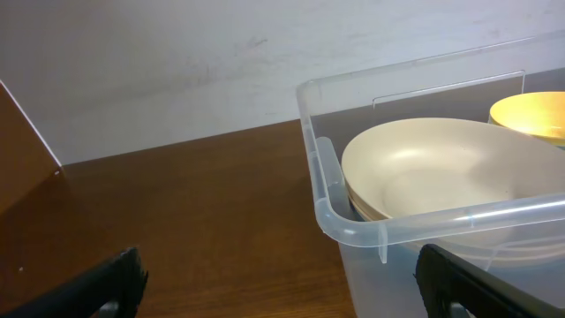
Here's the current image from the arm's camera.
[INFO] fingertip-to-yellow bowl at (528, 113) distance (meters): 0.425
